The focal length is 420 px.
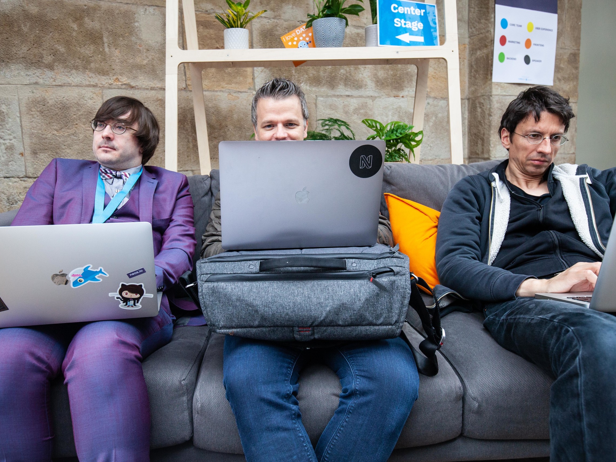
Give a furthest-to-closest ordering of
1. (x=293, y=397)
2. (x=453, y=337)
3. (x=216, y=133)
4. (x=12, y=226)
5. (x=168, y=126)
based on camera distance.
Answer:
1. (x=216, y=133)
2. (x=168, y=126)
3. (x=453, y=337)
4. (x=293, y=397)
5. (x=12, y=226)

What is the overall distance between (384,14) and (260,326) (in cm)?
155

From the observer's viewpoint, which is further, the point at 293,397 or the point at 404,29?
the point at 404,29

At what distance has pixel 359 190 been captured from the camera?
3.09 feet

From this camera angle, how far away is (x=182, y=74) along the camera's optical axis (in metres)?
2.26

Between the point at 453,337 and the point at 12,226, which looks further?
the point at 453,337

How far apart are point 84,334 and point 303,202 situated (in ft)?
1.88

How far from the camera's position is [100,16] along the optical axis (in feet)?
6.82

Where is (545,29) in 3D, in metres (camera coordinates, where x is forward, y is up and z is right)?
(2.70, 1.26, 1.47)

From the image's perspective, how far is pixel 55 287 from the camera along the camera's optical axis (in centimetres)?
82

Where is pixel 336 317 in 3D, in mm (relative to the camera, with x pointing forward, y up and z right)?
(864, -176, 58)

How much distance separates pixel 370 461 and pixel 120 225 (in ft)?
2.28

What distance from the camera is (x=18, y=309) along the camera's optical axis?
2.81ft

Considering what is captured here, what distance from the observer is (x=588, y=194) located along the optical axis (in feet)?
4.36

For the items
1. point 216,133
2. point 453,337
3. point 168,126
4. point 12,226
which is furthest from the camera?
point 216,133

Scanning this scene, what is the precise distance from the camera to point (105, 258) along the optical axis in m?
0.80

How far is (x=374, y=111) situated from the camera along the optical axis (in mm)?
2658

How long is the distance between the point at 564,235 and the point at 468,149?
1.77m

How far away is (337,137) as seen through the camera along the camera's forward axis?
2.16 m

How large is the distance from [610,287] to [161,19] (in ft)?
7.43

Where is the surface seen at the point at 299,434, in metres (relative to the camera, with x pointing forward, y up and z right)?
(0.87, -0.42, -0.02)

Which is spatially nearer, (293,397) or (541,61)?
(293,397)

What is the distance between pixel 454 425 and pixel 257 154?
78 cm
